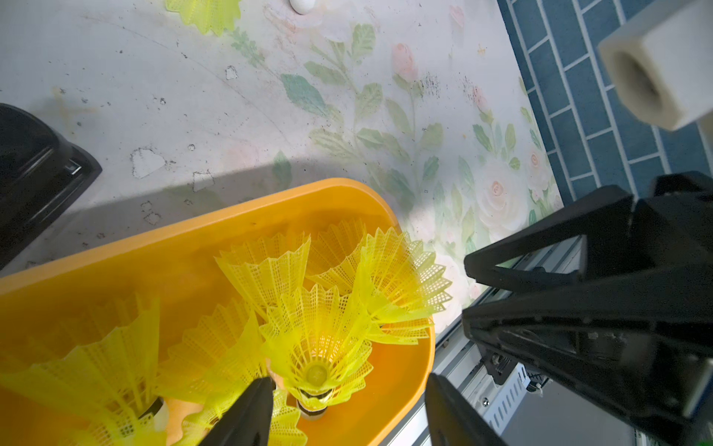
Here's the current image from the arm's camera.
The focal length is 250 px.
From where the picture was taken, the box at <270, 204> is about 14.7 cm away.
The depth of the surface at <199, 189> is 19.0 cm.
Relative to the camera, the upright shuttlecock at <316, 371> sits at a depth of 15.1 cm.
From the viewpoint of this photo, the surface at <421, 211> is 30.2 cm away.
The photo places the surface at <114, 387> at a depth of 12.0 cm.
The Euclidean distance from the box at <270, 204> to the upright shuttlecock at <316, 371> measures 9.8 cm.
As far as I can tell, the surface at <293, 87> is 23.9 cm from the camera.
